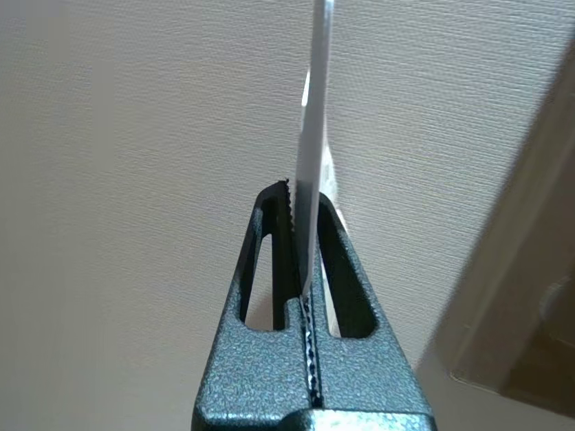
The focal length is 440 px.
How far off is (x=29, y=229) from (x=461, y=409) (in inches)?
8.96

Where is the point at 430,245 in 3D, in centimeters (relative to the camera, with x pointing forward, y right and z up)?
(17.2, 5.3, -1.1)

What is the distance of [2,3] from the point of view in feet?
0.540

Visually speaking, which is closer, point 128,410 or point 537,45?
point 537,45

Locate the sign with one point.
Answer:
(313, 144)

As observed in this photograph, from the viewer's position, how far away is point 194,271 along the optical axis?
0.206 m

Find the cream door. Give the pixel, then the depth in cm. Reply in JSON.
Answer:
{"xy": [47, 180], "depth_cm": 20.1}

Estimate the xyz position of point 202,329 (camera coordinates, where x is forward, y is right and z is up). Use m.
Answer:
(0.223, -0.044, -0.058)

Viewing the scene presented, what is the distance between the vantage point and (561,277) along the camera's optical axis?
0.495 ft

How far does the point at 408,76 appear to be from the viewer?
0.146 meters

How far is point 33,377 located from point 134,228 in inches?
6.46

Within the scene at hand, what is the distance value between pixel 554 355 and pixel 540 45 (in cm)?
10.6

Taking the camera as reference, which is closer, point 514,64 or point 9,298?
point 514,64

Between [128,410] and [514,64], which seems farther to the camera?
[128,410]

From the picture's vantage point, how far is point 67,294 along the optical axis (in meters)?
0.235

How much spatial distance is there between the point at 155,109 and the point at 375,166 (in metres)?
0.087

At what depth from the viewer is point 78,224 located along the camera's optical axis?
21.0 cm

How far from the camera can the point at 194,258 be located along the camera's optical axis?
0.664 ft

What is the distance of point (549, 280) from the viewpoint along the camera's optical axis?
15.3 centimetres
